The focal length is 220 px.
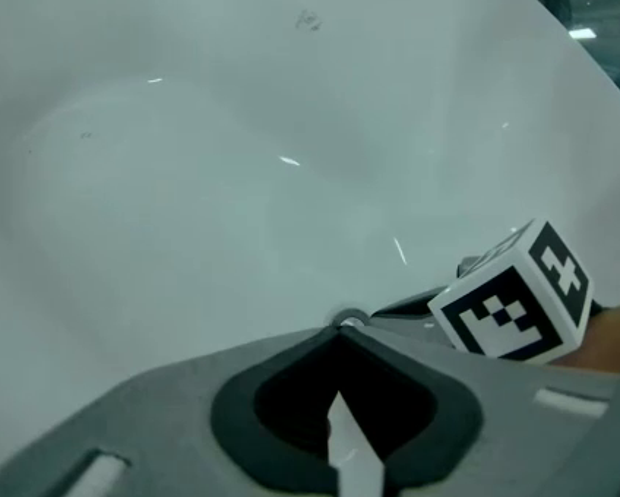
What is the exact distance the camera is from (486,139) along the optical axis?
19.9cm

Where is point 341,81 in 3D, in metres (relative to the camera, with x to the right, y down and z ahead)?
(0.036, -0.220, 0.241)

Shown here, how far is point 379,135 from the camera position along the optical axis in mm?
260

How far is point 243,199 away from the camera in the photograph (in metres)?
0.31

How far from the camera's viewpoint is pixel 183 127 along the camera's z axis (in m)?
0.31

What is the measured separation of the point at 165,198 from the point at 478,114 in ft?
1.39

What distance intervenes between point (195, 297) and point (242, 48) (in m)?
0.36

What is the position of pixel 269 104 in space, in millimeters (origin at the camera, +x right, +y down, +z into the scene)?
(-66, -212, 290)

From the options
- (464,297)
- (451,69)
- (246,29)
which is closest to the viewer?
(464,297)

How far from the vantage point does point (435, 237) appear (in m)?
0.28

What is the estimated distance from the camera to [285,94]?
0.28 m

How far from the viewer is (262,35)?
23.8 cm

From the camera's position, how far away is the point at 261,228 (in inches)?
11.96

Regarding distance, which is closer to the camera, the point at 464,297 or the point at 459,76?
the point at 464,297

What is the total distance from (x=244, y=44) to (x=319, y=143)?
200 millimetres

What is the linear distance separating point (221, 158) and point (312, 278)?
0.22m

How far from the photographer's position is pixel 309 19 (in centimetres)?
20.4

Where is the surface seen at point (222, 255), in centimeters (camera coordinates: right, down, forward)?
(-11.4, 1.0, 28.7)

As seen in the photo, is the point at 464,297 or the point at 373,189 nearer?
the point at 464,297

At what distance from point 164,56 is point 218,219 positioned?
0.33 m

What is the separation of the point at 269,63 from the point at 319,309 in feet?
1.18

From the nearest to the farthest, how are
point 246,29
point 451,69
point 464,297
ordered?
point 464,297, point 451,69, point 246,29
